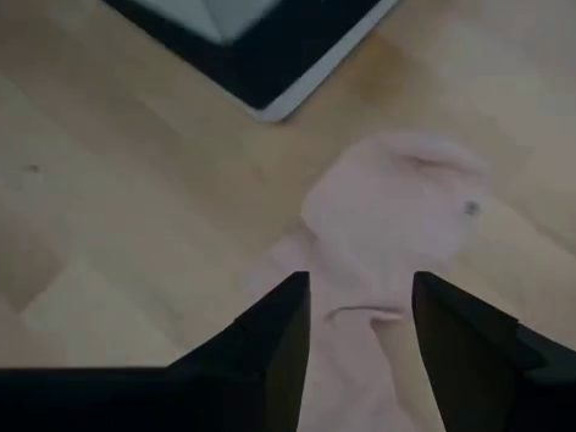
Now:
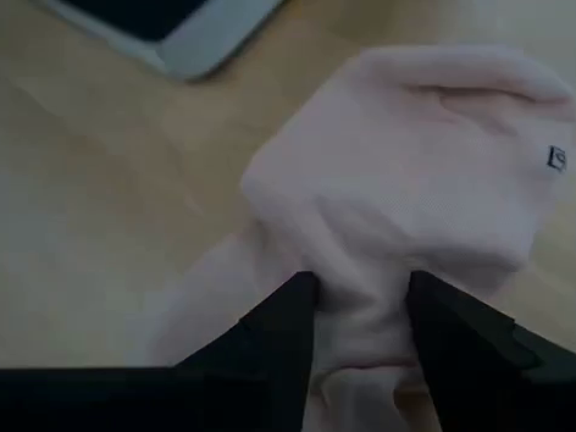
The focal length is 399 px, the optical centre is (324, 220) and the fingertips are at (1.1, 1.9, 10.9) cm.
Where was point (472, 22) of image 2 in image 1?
[445, 103]
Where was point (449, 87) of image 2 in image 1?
[422, 159]
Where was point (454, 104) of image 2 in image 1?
[423, 170]
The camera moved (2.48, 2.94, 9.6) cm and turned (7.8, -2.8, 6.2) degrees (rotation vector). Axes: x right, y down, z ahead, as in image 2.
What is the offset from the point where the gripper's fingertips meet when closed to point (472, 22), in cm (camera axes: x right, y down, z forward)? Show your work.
Match in image 1: (445, 103)
Lens distortion: small
Without the rotation = (445, 103) rotated by (-7.8, 2.8, -6.2) degrees = (452, 146)
Parallax in y = 146 - 22 = 124 px
Pixels from centre = 146 - 220 = -74 px
Depth = (focal length * move down - pixels from centre * move ahead) / parallax = (399 * 2.94 - (-74) * 9.6) / 124 = (1173.06 - (-710.4)) / 124 = 1883.46 / 124 = 15.2 cm
Right of the camera = (x - centre x) * depth / focal length = (472 - 324) * 15.2 / 399 = 5.6 cm
Down from the camera = (y - centre y) * depth / focal length = (22 - 220) * 15.2 / 399 = -7.5 cm
Offset = (right, down, depth) - fingertips = (5.6, -7.5, 15.2) - (1.1, 1.9, 10.9) = (4.5, -9.4, 4.3) cm
Between the fingers? no
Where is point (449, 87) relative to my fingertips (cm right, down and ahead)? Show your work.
Match in image 1: (422, 159)
Lens distortion: small
Without the rotation = (422, 159) rotated by (-7.8, 2.8, -6.2) degrees = (437, 202)
Parallax in y = 202 - 87 = 115 px
Pixels from centre = 202 - 220 = -18 px
Depth = (focal length * move down - pixels from centre * move ahead) / parallax = (399 * 2.94 - (-18) * 9.6) / 115 = (1173.06 - (-172.8)) / 115 = 1345.86 / 115 = 11.7 cm
Right of the camera = (x - centre x) * depth / focal length = (449 - 324) * 11.7 / 399 = 3.7 cm
Down from the camera = (y - centre y) * depth / focal length = (87 - 220) * 11.7 / 399 = -3.9 cm
Offset = (right, down, depth) - fingertips = (3.7, -3.9, 11.7) - (1.1, 1.9, 10.9) = (2.6, -5.8, 0.8) cm
Between the fingers? no
